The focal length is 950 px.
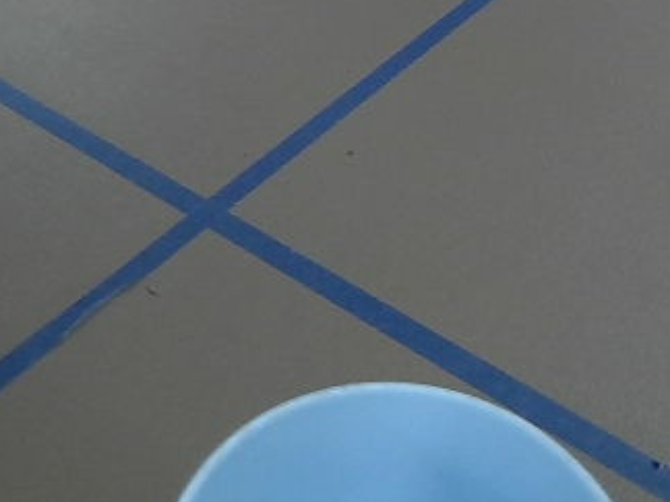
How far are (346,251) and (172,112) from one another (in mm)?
106

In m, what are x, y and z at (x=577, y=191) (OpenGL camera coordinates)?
(0.088, 0.022, -0.347)

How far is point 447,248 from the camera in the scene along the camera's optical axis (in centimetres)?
33.0

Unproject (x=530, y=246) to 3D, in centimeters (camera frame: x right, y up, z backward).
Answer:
(6.7, 0.2, -32.9)

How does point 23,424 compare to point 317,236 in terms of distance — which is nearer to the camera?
point 23,424

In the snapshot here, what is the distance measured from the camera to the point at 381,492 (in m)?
0.189

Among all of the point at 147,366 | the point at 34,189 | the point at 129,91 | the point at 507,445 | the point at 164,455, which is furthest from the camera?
the point at 129,91

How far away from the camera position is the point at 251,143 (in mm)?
372

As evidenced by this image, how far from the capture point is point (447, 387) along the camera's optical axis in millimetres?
291

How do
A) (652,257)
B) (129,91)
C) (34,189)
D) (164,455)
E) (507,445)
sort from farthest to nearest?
(129,91)
(34,189)
(652,257)
(164,455)
(507,445)

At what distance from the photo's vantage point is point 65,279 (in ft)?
1.069

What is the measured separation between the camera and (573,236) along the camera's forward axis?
332 millimetres

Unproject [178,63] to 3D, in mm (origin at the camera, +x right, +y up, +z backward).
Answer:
(-68, 82, -410)

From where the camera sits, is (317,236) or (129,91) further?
(129,91)

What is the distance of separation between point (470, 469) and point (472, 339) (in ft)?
0.393

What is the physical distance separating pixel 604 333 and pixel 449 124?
11.2cm

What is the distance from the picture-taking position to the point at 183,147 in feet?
1.218

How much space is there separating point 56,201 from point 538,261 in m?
0.176

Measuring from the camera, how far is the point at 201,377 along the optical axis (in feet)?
0.973

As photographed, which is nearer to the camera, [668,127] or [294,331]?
[294,331]

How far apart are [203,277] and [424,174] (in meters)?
0.092

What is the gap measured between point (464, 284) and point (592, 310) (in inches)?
1.63

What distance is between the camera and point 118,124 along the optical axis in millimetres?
383
